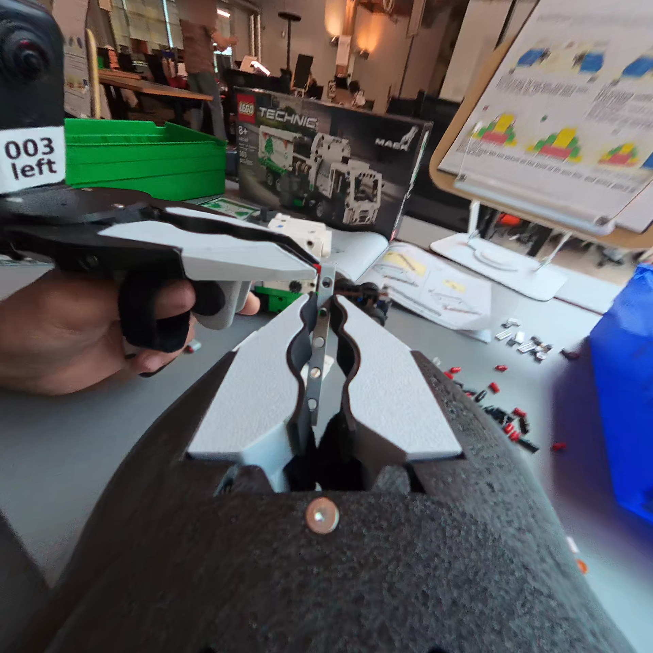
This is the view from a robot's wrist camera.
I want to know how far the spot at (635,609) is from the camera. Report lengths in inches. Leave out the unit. 6.4
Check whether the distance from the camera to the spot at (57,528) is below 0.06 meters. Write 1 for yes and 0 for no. 0
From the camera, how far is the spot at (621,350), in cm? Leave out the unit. 28.8
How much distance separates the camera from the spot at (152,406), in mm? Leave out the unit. 214
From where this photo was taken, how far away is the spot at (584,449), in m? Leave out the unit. 0.242
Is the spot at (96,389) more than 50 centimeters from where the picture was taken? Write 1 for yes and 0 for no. 0
